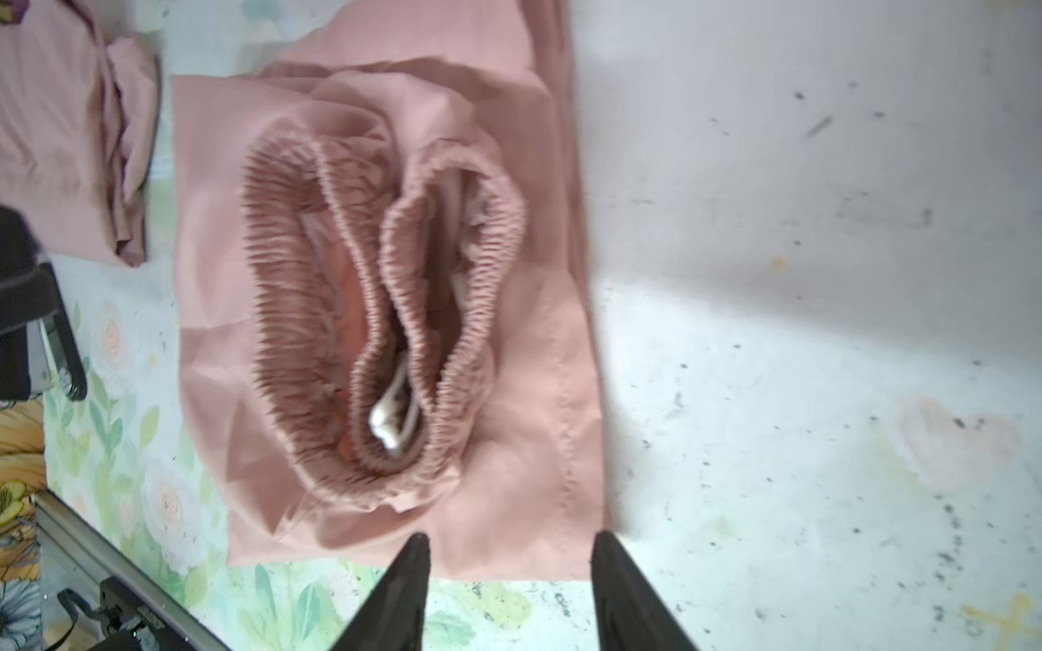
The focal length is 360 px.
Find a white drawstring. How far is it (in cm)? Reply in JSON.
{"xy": [389, 421], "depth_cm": 15.1}
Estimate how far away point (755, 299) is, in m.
0.158
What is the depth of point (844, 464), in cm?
15.0
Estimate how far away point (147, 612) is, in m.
0.395
